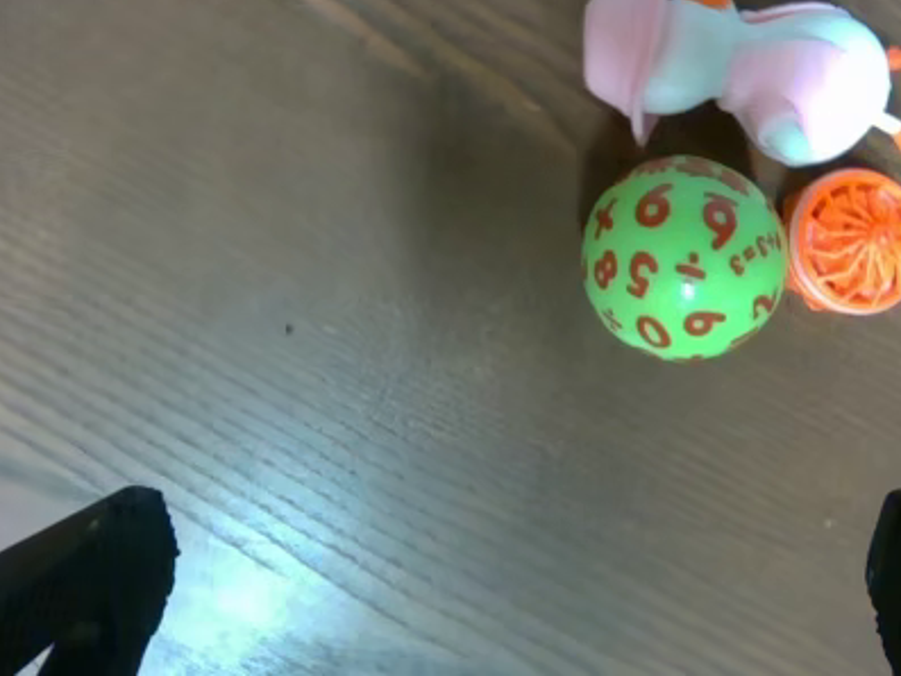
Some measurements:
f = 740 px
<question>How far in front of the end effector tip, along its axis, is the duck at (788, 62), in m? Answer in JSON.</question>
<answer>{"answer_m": 0.17}</answer>
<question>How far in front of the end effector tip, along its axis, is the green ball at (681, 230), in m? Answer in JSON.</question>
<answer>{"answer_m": 0.13}</answer>
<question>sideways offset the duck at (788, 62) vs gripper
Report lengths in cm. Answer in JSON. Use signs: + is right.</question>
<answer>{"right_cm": 9}</answer>
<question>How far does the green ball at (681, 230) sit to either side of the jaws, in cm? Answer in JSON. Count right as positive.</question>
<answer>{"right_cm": 5}</answer>
